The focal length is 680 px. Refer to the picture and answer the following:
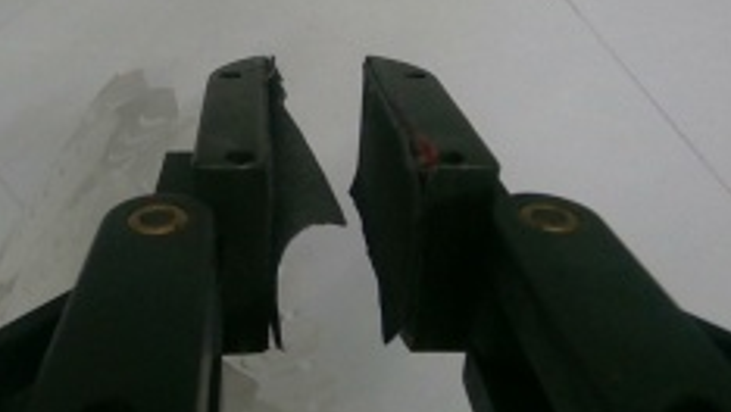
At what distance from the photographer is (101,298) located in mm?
64

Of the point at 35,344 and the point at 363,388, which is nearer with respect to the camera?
the point at 35,344

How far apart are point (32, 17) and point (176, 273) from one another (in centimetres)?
9.1

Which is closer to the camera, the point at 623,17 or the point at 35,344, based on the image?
the point at 35,344

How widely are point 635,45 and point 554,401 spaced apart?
117 millimetres

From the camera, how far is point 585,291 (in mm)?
71

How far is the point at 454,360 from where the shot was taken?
5.75 inches

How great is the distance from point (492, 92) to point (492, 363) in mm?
81

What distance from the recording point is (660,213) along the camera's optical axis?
15.9cm

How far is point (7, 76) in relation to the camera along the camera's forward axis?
12.8cm

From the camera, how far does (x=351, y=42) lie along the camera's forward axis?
14.6 cm

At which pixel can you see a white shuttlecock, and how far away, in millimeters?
(101, 151), 130 millimeters

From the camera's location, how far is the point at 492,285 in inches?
3.34

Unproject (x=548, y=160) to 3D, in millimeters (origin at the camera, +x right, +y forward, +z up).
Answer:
(39, 154, 10)

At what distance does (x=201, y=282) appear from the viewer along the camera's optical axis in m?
0.067

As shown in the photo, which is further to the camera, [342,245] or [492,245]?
[342,245]

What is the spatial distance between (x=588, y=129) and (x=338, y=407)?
0.081 meters

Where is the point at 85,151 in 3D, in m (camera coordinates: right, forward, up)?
(-0.056, 0.130, 0.011)
